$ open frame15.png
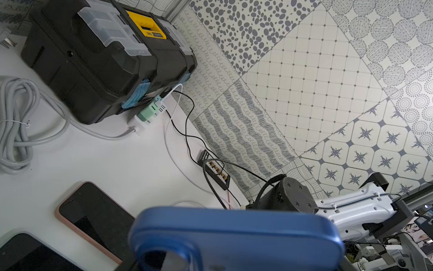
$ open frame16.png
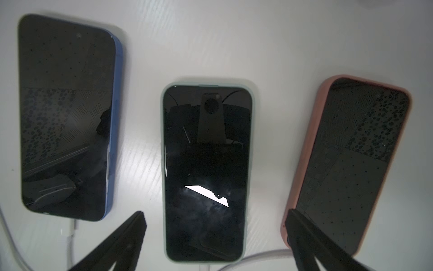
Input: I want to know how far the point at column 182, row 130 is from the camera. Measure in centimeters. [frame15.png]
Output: 75.2 centimeters
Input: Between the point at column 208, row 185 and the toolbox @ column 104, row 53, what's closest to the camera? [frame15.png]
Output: The toolbox @ column 104, row 53
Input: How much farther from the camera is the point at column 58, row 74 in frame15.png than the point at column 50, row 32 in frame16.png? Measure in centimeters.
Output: 32.8 centimeters
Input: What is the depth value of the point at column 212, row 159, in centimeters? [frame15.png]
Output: 76.6 centimeters
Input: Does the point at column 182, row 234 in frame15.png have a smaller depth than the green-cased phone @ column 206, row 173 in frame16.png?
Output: Yes
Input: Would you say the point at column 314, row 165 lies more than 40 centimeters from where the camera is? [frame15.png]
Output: Yes
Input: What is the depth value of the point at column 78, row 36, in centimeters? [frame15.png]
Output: 39.9 centimeters
